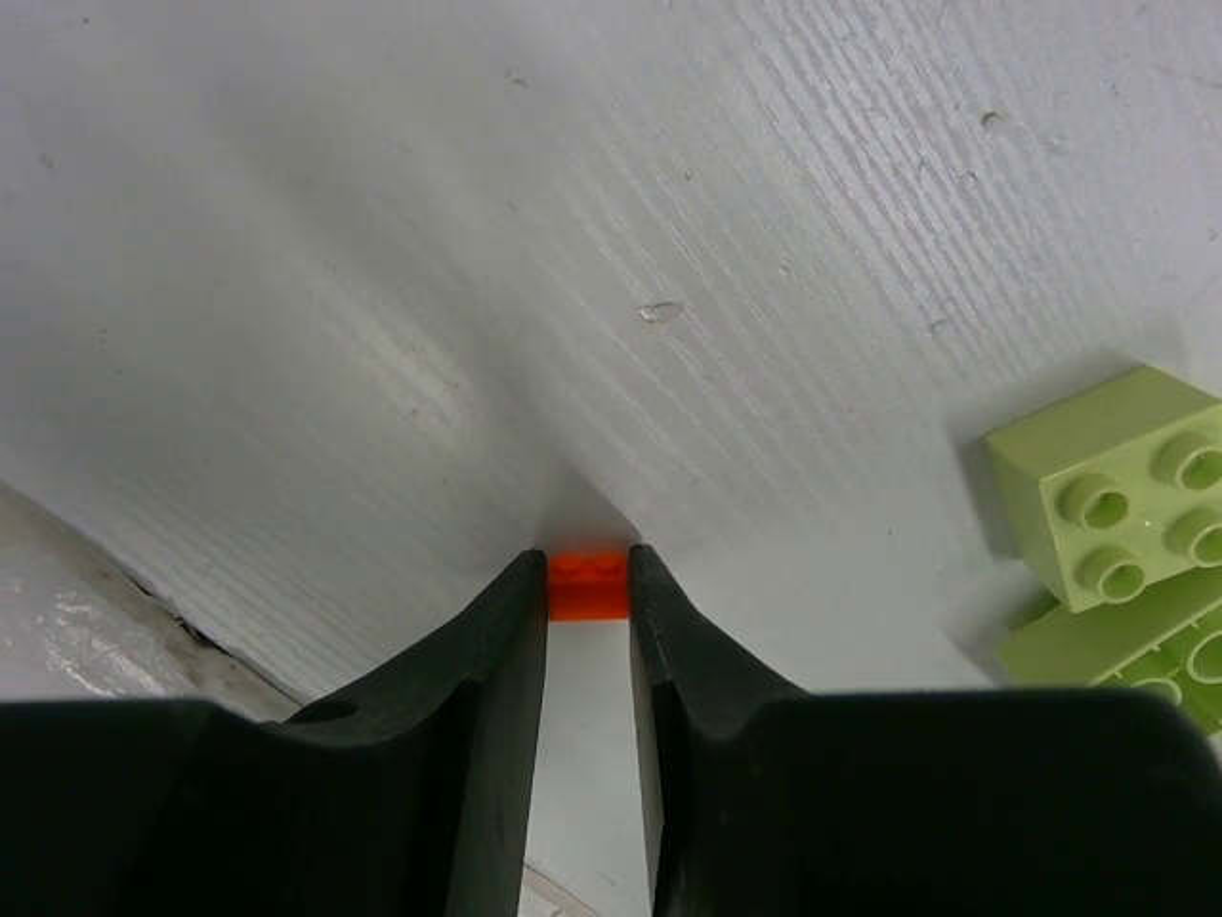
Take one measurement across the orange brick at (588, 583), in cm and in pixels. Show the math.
Physical size ≈ 1.4 cm
Edges: (588, 551), (588, 621)
Size in the image = 621 - 551 = 70 px
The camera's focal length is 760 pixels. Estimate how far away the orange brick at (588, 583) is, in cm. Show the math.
Distance from the camera = focal length * physical size / size in the image = 760 * 1.4 / 70 = 15.2 cm
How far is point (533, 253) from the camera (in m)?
0.12
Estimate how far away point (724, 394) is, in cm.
13.6
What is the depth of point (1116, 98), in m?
0.12
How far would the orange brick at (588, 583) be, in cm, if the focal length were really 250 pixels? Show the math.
Distance from the camera = focal length * physical size / size in the image = 250 * 1.4 / 70 = 5.0 cm
